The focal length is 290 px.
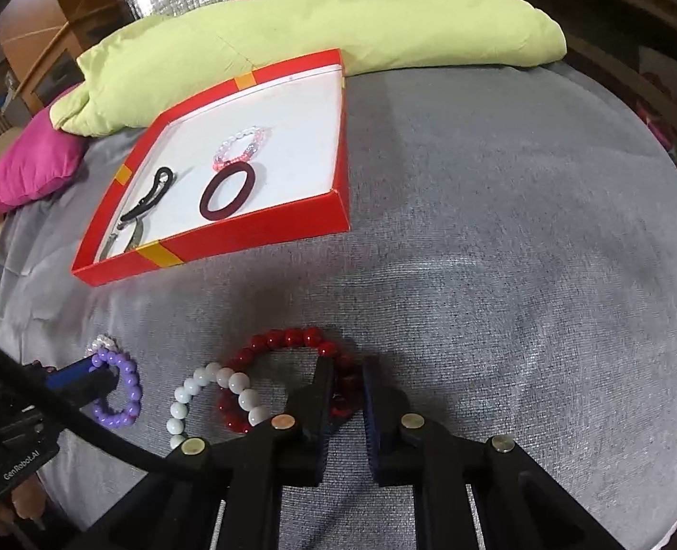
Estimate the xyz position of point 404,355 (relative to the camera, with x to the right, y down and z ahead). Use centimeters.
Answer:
(2.9, 3.5, 12.4)

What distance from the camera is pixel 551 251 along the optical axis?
0.433 ft

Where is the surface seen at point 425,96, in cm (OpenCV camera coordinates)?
(8.4, -17.6, 24.0)

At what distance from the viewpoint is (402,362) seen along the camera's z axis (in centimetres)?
12.2

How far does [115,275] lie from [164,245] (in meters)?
0.086

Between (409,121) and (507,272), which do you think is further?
(409,121)

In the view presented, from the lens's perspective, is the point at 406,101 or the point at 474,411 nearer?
the point at 474,411

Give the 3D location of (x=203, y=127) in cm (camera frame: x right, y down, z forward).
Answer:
(-16.1, -17.7, 29.3)

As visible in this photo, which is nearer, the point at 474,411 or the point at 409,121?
the point at 474,411

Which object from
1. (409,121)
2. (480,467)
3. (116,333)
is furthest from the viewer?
(409,121)

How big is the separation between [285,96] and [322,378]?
0.296 metres

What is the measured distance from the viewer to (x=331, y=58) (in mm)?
278

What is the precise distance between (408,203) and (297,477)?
15.1 cm

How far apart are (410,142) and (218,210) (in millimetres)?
150

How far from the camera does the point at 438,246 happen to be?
0.487 feet

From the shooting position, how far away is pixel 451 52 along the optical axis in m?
0.253

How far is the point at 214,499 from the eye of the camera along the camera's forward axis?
2.23 inches

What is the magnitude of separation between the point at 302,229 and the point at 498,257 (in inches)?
4.20

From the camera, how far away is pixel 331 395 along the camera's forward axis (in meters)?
0.096

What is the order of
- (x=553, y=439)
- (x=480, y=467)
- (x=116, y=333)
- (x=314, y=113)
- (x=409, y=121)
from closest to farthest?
(x=480, y=467) → (x=553, y=439) → (x=116, y=333) → (x=409, y=121) → (x=314, y=113)

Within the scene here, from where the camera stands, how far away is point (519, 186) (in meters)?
0.161

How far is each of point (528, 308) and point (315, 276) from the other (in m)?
0.110

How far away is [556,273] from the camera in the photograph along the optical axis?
0.125 meters
